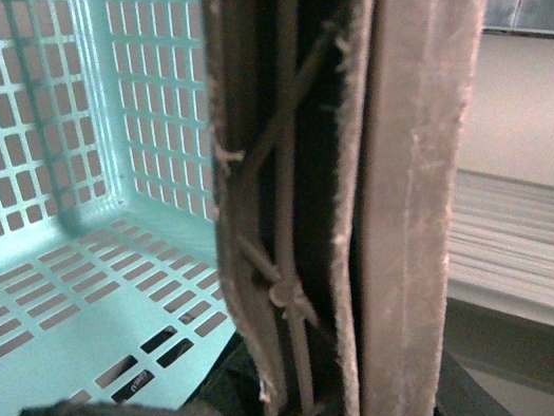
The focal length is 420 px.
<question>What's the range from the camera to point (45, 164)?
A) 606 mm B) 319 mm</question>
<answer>B</answer>
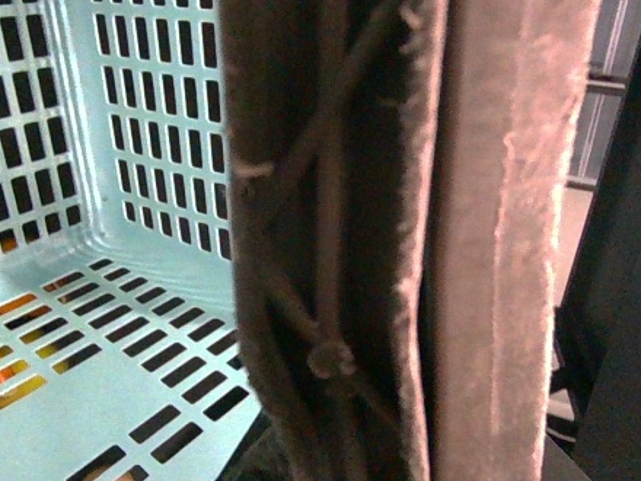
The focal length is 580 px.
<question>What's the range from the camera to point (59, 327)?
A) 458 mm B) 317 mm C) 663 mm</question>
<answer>B</answer>
